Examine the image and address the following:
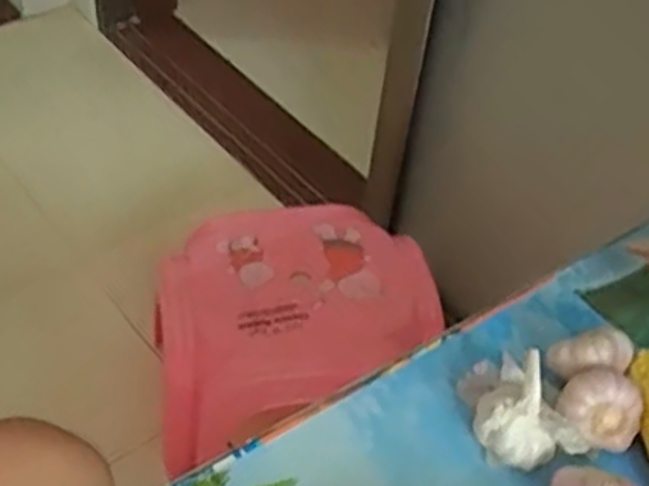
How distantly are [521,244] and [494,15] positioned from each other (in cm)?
30.3

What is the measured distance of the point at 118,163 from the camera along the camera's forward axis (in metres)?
1.555

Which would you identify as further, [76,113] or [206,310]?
[76,113]

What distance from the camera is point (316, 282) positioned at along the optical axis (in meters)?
1.032

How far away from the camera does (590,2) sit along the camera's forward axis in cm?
103.8

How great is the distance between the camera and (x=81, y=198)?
153.0 cm

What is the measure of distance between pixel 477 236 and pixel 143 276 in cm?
58.9

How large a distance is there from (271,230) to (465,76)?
30.7 centimetres

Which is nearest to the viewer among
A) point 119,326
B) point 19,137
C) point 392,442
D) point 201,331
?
point 392,442

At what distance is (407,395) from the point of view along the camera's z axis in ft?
1.972

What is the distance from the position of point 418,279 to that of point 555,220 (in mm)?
224

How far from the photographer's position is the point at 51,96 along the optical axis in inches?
64.72

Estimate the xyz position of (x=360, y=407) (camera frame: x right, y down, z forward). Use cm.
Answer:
(2.5, 11.3, 59.0)

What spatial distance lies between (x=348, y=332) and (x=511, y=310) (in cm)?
33.8

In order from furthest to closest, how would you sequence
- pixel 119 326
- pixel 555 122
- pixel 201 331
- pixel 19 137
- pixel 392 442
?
pixel 19 137, pixel 119 326, pixel 555 122, pixel 201 331, pixel 392 442

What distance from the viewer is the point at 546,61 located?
42.10 inches

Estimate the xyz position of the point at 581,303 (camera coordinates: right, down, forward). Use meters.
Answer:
(0.206, 0.049, 0.690)

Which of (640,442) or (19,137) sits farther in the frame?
(19,137)

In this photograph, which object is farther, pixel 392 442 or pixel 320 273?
pixel 320 273

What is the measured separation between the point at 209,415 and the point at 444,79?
1.632 ft

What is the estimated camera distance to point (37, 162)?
1.567 metres

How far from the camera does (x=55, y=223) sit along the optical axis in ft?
4.945

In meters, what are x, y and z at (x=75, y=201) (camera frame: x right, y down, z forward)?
(-0.441, -0.073, 1.525)
